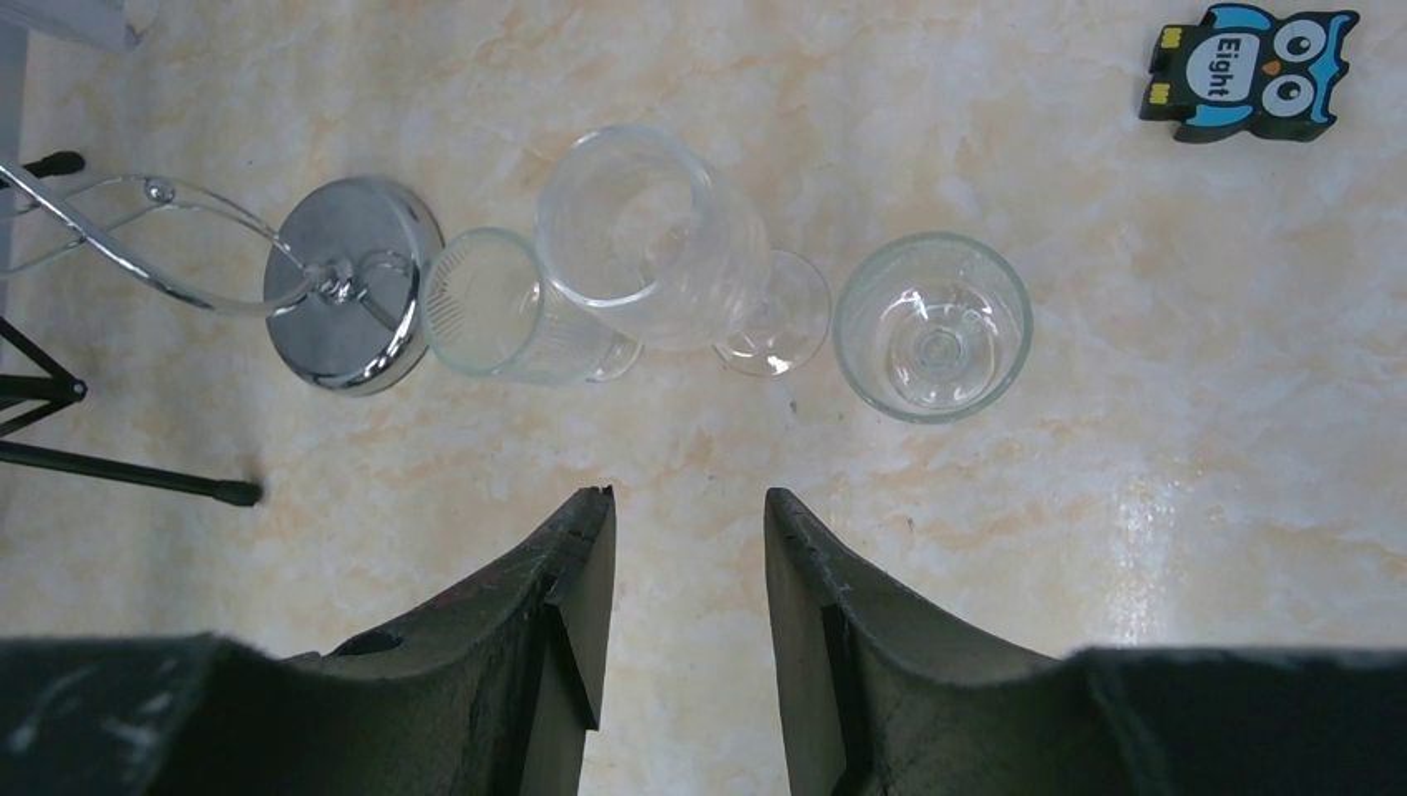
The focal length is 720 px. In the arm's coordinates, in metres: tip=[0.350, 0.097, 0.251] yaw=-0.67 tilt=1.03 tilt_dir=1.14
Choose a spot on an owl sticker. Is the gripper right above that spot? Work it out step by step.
Owl sticker: pixel (1248, 70)
Spot straight below the gripper: (857, 492)
Gap right in the picture ≈ 0.174 m
Gap up in the picture ≈ 0.180 m
Picture right, in the arm's axes = (cos(yaw), sin(yaw)) = (cos(-0.67), sin(-0.67)) = (0.784, -0.621)
Picture up, in the arm's axes = (-sin(yaw), cos(yaw)) = (0.621, 0.784)
Move = gap right × picture right + gap up × picture up = 0.174 × (0.784, -0.621) + 0.180 × (0.621, 0.784) = (0.248, 0.033) m
New position = tip + move = (0.350, 0.097) + (0.248, 0.033) = (0.598, 0.130) m
Distance to move = √(0.248² + 0.033²) = 0.250 m
Lined up (within 0.02 m)? 0.250 ≥ 0.02, so no
